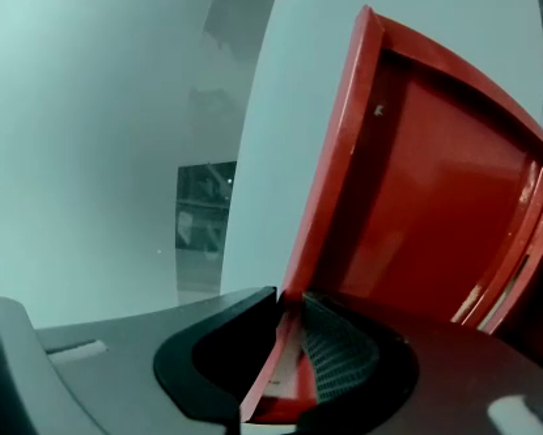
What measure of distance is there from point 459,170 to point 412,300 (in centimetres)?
8.5

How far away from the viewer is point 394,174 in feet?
0.281

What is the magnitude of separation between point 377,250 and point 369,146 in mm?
56

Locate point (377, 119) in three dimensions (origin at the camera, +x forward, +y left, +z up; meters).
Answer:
(0.078, -0.050, 0.045)

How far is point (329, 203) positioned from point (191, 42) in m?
0.149

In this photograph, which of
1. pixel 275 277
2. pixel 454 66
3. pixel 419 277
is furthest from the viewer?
pixel 275 277

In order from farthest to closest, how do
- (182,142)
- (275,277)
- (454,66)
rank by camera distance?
(275,277) > (182,142) > (454,66)

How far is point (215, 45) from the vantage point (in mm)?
112

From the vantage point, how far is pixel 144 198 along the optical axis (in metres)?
0.153

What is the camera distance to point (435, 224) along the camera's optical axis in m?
0.091

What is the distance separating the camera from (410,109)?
0.073 metres

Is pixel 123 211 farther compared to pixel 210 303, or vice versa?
pixel 123 211

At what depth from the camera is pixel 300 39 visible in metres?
0.107

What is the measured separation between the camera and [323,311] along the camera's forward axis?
0.083 meters

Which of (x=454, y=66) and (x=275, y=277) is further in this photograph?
(x=275, y=277)

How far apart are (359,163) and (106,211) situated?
196 mm

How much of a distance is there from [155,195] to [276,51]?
0.148 meters

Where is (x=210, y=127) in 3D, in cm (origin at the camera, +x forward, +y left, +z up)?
(14.0, 4.8, 6.8)

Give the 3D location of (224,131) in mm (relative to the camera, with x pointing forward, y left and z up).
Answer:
(143, 38, 66)

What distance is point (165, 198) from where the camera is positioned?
160mm

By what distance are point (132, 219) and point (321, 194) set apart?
0.162 meters

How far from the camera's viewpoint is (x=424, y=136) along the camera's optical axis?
0.254ft

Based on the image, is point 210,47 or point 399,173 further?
point 210,47
